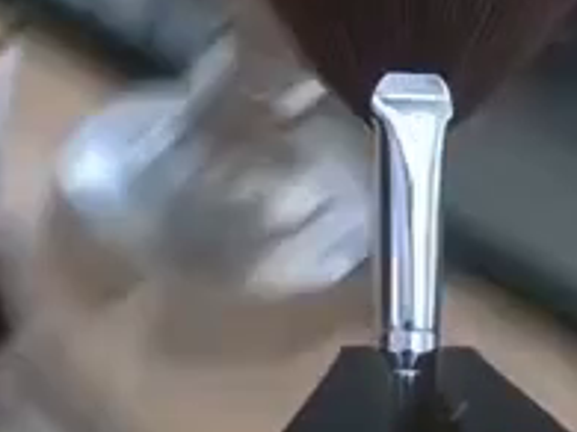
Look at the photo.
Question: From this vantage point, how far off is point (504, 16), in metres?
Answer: 0.109 m, roughly.

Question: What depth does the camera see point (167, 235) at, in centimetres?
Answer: Close to 33.3 cm.

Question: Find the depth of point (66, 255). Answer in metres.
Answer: Close to 0.347 m.

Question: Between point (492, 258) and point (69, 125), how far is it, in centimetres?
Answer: I get 19.5 cm.

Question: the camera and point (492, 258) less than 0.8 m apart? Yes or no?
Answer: Yes

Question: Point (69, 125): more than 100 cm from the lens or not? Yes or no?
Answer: No

